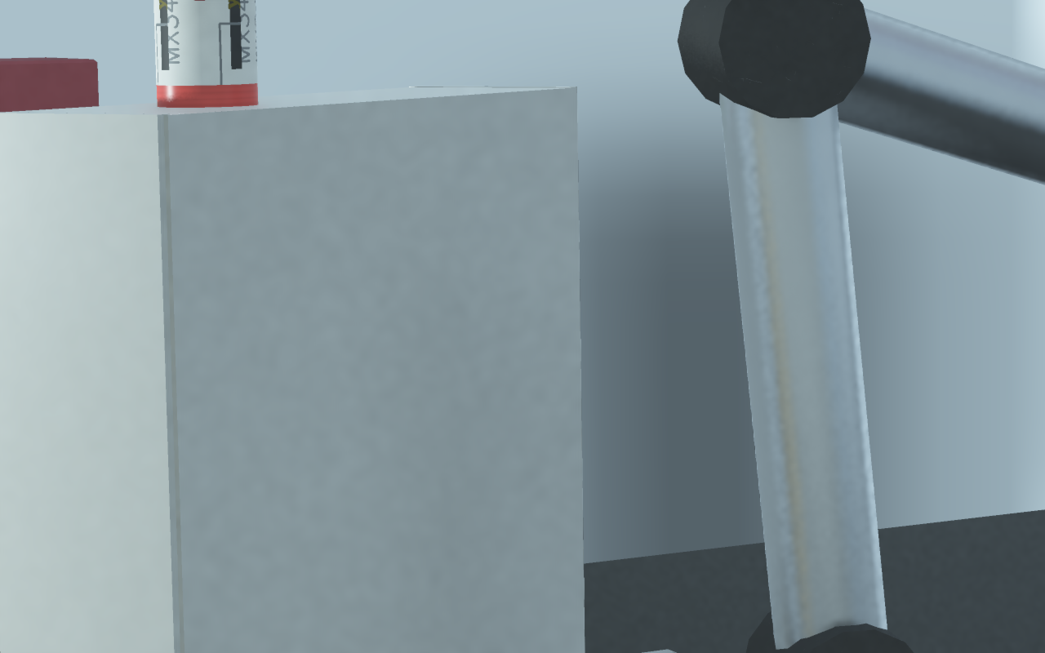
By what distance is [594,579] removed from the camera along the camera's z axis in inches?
279.92

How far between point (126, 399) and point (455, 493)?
0.346 metres

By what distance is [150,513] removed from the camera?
1.791m

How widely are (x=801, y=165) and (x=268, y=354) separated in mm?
381

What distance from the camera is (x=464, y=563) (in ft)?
6.800

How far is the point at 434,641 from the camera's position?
2043 millimetres

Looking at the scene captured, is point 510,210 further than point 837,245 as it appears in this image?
Yes

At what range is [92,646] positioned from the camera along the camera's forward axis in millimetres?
1830

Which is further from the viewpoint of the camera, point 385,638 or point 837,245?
point 385,638

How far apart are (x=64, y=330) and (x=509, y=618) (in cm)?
48.3

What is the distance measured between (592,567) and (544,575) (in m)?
5.105

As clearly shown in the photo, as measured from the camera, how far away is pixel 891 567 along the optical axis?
283.17 inches

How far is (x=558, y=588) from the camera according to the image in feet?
7.179

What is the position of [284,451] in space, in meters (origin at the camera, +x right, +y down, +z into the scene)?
(-0.161, 0.085, 1.877)

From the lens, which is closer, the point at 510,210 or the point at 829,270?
the point at 829,270

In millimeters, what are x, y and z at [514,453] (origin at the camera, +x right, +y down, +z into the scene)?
(-6, 97, 2124)

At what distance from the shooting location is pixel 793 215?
69.37 inches

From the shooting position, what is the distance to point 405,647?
6.598 feet

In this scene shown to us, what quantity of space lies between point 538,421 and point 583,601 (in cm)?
16.7

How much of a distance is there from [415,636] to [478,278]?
27.0 cm

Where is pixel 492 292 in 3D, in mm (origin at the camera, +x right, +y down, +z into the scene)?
(-22, -26, 2086)
